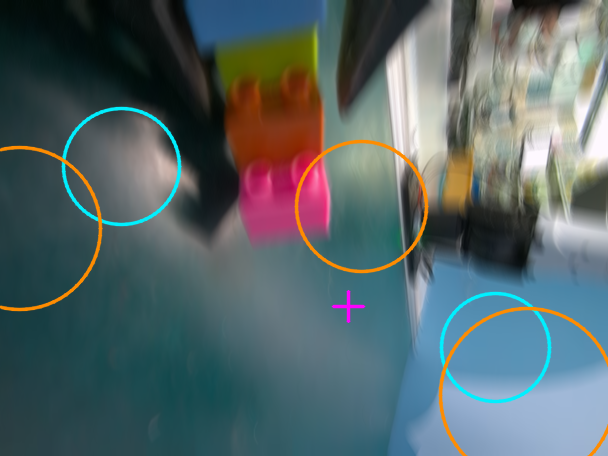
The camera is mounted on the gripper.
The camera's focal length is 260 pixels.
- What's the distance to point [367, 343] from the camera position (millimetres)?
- 281 mm
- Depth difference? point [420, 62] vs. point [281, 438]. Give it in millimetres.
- 248 mm
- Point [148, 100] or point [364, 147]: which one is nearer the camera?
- point [148, 100]
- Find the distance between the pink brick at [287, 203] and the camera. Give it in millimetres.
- 82 mm
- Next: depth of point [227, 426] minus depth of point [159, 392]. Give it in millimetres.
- 28 mm
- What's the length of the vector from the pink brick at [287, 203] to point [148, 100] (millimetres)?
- 52 mm
